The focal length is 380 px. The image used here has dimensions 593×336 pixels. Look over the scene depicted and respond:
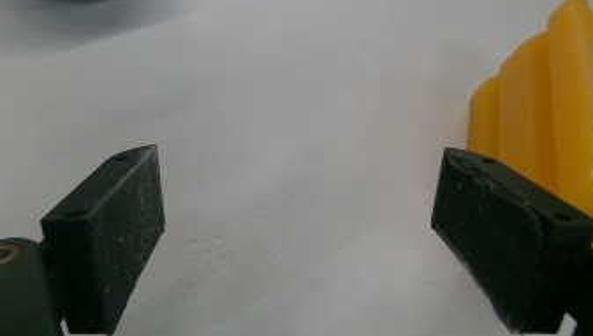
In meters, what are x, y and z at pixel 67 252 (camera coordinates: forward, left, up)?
(0.068, 0.043, -0.016)

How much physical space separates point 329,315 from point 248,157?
7.6cm

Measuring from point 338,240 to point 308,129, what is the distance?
0.06 metres

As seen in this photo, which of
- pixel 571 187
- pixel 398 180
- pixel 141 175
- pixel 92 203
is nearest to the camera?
pixel 92 203

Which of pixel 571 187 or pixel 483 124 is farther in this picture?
pixel 483 124

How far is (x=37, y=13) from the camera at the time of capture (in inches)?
7.49

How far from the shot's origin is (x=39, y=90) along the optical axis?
0.17m

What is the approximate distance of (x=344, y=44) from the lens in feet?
0.75

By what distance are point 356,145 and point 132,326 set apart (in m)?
0.13

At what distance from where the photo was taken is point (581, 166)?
5.00 inches

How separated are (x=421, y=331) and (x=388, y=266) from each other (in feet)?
0.09

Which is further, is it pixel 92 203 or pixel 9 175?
pixel 9 175

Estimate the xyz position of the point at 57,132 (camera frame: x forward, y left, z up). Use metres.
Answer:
(0.159, 0.104, 0.015)

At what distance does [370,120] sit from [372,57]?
0.157 feet

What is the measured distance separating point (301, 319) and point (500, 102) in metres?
0.14

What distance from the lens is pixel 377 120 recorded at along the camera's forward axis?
0.671 ft

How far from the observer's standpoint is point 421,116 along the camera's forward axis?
21.4 cm

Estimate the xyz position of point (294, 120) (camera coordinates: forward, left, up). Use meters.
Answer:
(0.192, 0.001, 0.024)

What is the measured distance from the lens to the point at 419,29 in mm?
252

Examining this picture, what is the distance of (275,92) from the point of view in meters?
0.20

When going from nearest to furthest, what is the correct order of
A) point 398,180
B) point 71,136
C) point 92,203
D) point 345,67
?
point 92,203
point 71,136
point 398,180
point 345,67

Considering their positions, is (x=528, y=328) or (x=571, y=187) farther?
(x=571, y=187)

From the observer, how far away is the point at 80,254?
0.07m
